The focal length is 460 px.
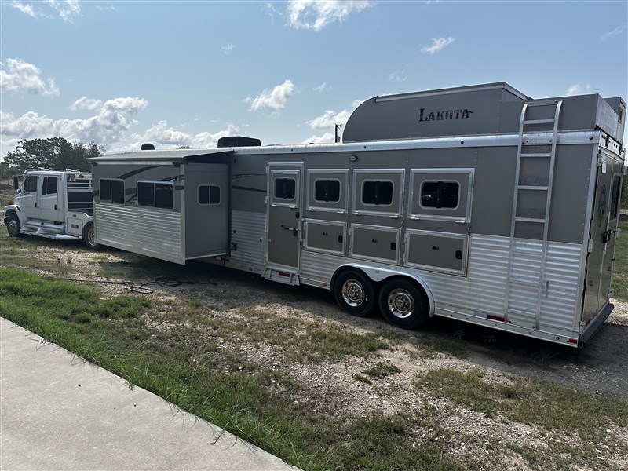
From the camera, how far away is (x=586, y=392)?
5164 mm

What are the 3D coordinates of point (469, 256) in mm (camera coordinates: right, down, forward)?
(2150, 287, 6371)

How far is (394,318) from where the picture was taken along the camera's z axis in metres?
7.20

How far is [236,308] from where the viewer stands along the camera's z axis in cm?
791

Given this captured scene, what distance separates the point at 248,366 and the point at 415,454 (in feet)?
7.52

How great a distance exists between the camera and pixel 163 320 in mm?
6953

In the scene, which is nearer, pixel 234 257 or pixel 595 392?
pixel 595 392

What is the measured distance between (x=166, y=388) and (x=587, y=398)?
4.37 m

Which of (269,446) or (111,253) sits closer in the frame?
(269,446)

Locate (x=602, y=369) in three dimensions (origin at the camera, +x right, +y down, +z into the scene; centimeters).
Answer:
(366, 170, 586)

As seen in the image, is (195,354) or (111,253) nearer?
(195,354)

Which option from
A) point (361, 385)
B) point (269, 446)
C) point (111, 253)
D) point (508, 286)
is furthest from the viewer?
point (111, 253)

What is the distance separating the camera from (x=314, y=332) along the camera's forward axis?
668 cm

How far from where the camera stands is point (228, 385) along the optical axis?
481 cm

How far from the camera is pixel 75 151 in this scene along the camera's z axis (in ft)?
151

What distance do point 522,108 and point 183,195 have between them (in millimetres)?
6183

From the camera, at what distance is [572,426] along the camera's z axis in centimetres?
434

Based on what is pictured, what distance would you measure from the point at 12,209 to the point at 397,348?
14.4 meters

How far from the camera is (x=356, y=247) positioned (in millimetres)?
7566

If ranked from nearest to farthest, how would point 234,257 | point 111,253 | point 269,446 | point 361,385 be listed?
point 269,446 → point 361,385 → point 234,257 → point 111,253

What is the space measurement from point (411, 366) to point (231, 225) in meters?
5.27

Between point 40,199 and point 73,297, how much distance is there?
844cm

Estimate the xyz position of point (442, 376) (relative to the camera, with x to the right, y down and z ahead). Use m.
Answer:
(1.48, 1.63, 5.33)
